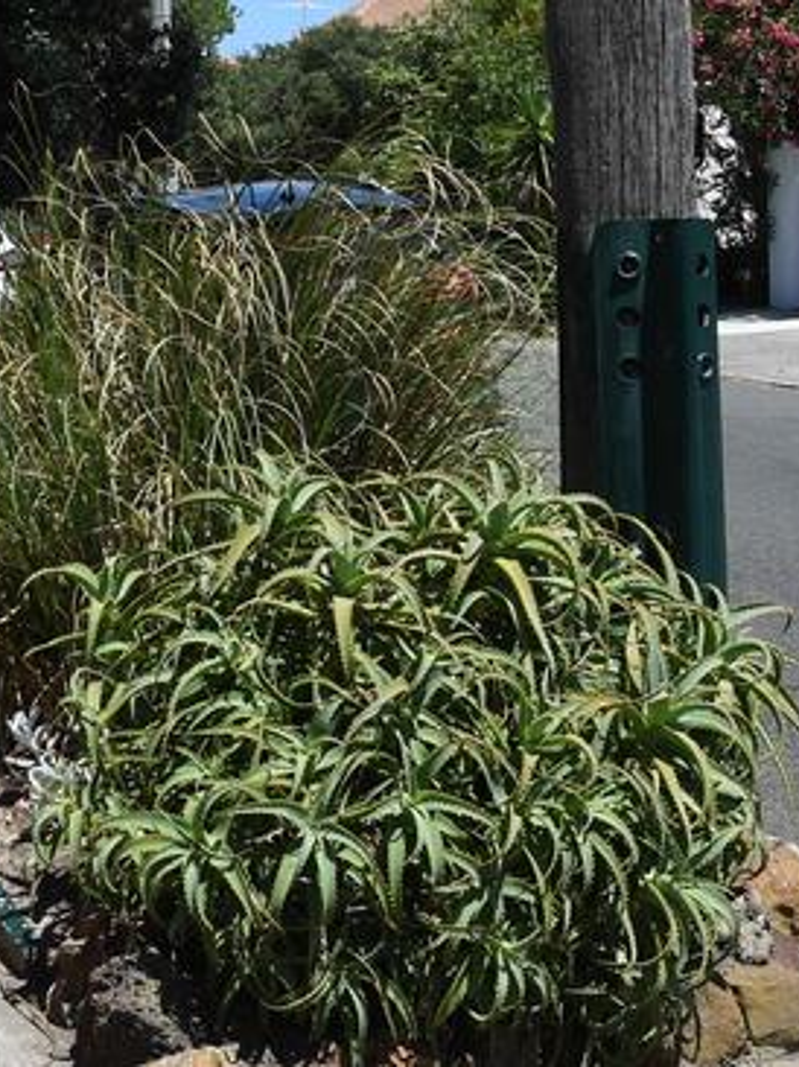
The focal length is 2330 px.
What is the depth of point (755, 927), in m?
5.469
